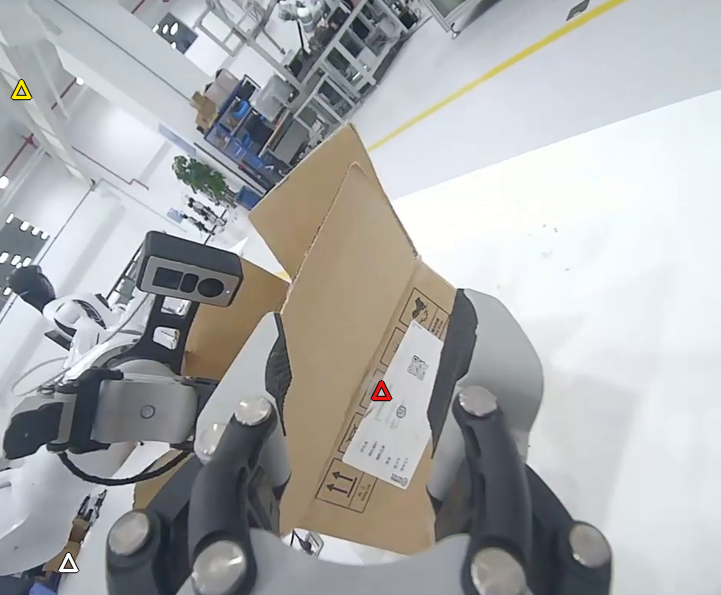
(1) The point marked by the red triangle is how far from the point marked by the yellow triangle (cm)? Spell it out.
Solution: seven hundred ninety-four centimetres
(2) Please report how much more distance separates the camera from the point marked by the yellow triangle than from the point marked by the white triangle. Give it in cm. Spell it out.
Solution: one hundred fifty-seven centimetres
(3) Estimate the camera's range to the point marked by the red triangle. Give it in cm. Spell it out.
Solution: twenty-seven centimetres
